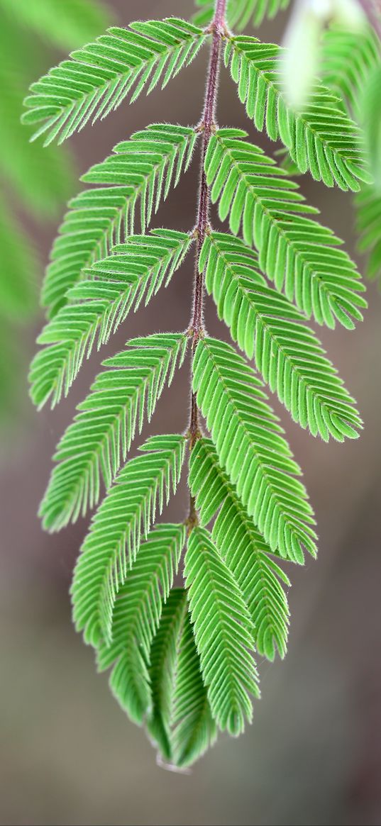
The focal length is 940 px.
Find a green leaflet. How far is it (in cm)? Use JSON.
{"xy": [253, 449], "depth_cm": 11.6}
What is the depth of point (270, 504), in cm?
11.6
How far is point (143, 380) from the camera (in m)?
0.12
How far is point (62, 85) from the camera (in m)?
0.12
